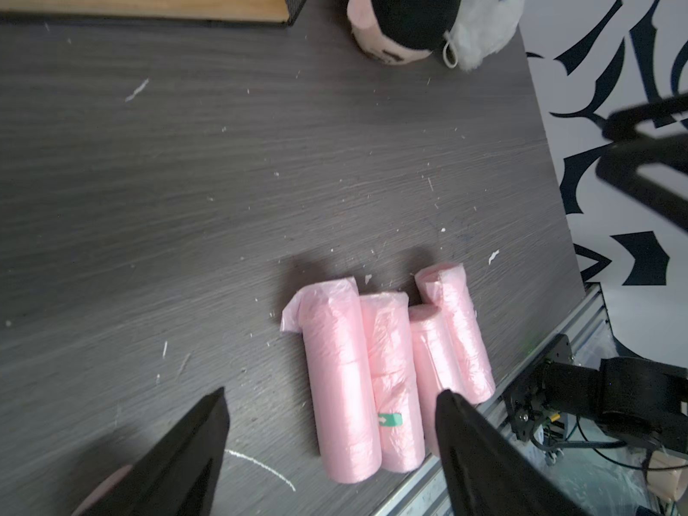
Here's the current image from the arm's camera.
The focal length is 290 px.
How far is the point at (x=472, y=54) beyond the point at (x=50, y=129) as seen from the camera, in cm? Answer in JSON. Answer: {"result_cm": 21.3}
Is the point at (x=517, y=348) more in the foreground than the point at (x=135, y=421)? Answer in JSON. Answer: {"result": false}
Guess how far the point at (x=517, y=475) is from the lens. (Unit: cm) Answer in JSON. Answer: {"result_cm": 6.9}
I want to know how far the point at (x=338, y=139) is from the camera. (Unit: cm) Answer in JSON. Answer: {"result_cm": 29.3}
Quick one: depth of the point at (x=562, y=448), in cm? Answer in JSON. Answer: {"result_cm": 47.8}
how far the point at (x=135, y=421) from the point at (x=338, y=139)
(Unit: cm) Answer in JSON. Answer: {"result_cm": 27.1}
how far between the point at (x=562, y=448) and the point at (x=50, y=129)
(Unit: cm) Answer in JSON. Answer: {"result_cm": 70.1}
